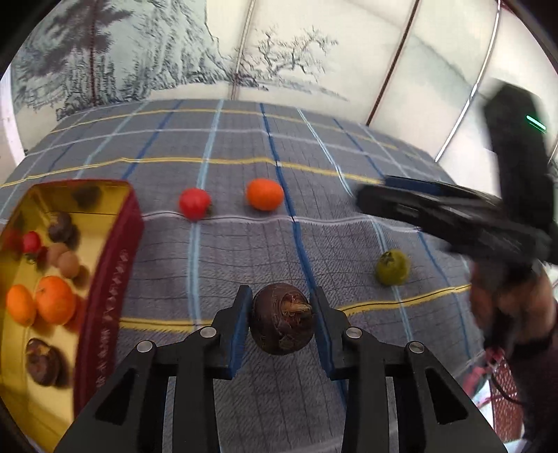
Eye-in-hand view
Input: What is the depth value of the spot at pixel (187, 288)? (in inches)
Output: ~6.1 in
Input: Which of the spot at pixel (302, 191) and the spot at pixel (294, 333) is the camera farther from?
Output: the spot at pixel (302, 191)
Input: Which of the spot at pixel (251, 380) and the spot at pixel (459, 262) is at the greater distance from the camera?
Output: the spot at pixel (459, 262)
Input: Verify: the spot at pixel (244, 230) has smaller depth from the camera than the spot at pixel (230, 144).
Output: yes
Input: In the actual world, the spot at pixel (302, 191) is how far from the spot at pixel (230, 144)? (in inches)
Output: ~5.7 in
Input: The spot at pixel (294, 333) and the spot at pixel (187, 288): distance? (in inches)
Output: ~3.9 in
Input: How far does the spot at pixel (251, 380) sit from the spot at pixel (244, 230)? (in inches)
Output: ~5.3 in
